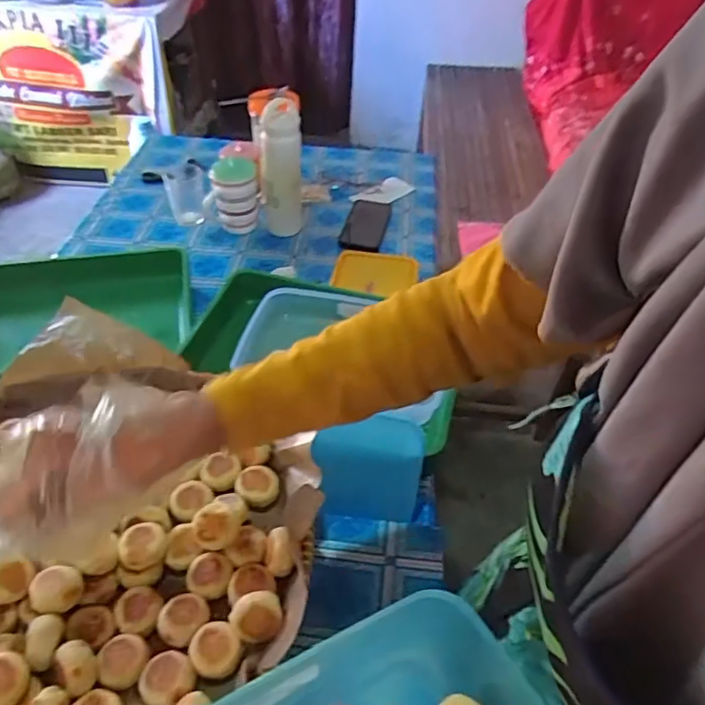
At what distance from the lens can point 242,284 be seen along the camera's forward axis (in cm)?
84.7

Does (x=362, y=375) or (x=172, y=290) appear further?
(x=172, y=290)

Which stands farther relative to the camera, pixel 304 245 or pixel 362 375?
pixel 304 245

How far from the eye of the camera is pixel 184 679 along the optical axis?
1.309 feet

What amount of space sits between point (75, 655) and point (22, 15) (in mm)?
2420

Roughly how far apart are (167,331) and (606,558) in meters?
0.772

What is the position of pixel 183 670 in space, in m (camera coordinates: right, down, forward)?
(-0.130, 0.243, 0.403)

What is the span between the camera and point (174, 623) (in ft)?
1.411

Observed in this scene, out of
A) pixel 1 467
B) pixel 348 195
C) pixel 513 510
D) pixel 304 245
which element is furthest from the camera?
pixel 513 510

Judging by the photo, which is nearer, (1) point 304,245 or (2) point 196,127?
(1) point 304,245

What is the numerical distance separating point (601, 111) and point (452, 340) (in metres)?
1.969

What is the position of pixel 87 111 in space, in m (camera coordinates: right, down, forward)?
(-1.040, -0.926, 2.265)

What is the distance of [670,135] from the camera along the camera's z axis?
0.222 metres

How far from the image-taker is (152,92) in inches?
86.67

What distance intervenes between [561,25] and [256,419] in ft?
7.524

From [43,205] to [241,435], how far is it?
2.203m

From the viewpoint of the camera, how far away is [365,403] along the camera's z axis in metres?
0.404

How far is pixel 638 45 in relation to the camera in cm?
217.9

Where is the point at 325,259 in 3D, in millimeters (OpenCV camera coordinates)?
(-51, -157, 1015)

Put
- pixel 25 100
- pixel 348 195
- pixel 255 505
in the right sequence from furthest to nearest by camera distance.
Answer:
pixel 25 100, pixel 348 195, pixel 255 505

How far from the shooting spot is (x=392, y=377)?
39.9cm

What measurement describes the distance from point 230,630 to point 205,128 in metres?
2.502

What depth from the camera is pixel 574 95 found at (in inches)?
80.86
